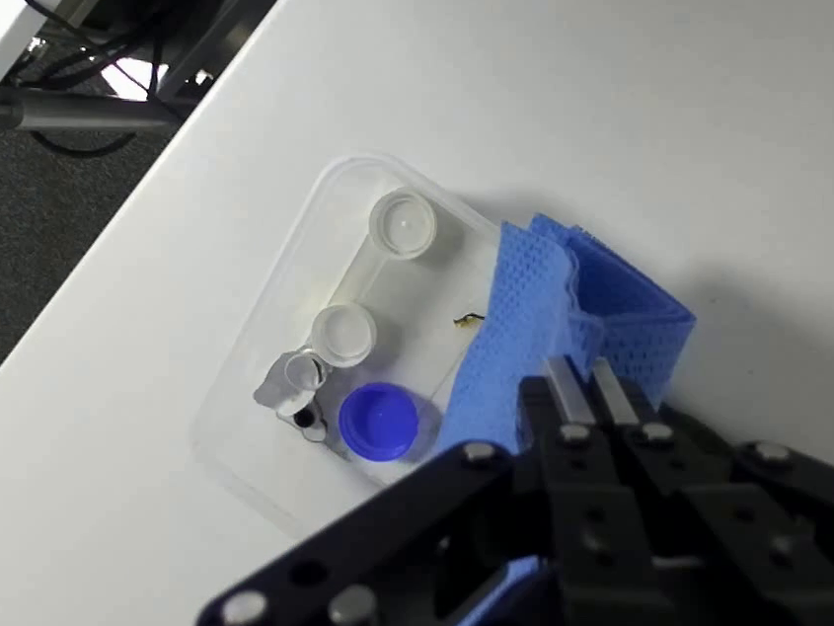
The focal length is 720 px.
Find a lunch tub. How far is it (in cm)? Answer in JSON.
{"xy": [428, 305], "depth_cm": 34.2}
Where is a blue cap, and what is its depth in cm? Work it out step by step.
Pixel: (379, 423)
Edge pixels: (339, 422), (417, 422)
Span in pixels = 417 - 339 = 78 px
Physical span ~ 4.0 cm
Depth = focal length * physical span / span in pixels = 720 * 4.0 / 78 = 36.9 cm
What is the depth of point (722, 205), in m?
0.306
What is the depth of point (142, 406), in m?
0.388
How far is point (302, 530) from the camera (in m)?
0.387
